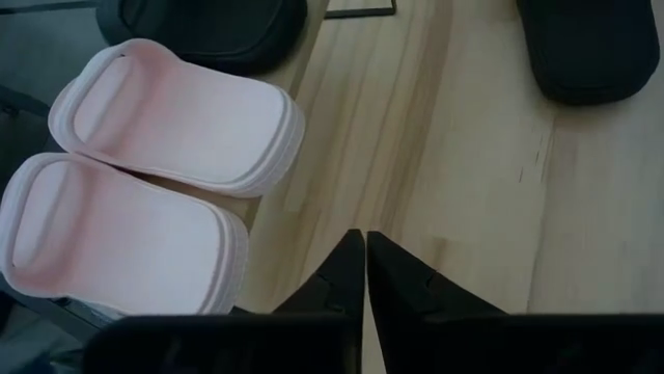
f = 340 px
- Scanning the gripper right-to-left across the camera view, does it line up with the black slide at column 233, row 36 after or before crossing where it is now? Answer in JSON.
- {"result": "after"}
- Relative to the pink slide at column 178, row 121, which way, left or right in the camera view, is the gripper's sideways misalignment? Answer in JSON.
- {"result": "right"}
